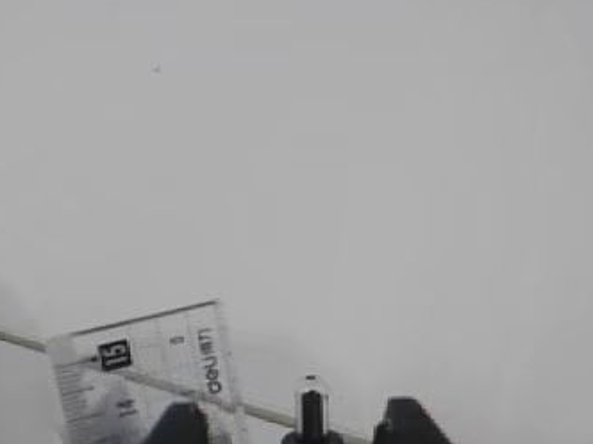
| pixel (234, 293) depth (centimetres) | 33.3 |
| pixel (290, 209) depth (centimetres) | 36.5 |
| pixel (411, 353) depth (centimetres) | 31.0 |
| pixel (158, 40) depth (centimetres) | 45.4 |
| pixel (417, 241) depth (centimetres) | 35.0 |
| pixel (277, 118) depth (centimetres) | 40.8 |
